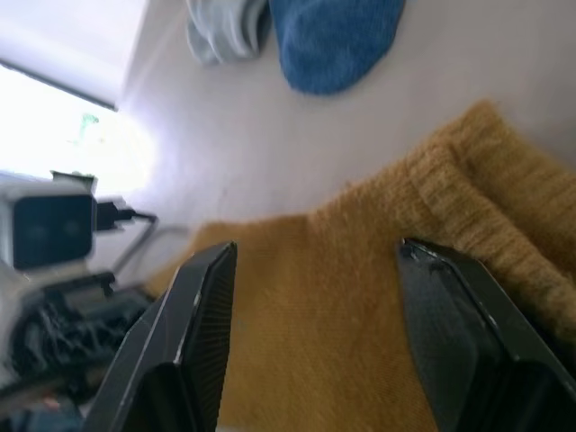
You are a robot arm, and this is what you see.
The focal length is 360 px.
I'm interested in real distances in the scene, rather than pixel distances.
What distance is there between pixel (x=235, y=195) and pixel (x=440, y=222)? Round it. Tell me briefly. The distance is about 14 cm.
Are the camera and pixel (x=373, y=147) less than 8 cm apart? no
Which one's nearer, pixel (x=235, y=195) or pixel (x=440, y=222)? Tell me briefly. Pretty sure it's pixel (x=440, y=222).
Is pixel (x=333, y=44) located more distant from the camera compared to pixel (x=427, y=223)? yes
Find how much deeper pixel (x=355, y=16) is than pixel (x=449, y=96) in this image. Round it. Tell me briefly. Just about 3 cm.
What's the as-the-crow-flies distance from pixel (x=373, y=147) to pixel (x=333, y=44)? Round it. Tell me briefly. The distance is about 5 cm.
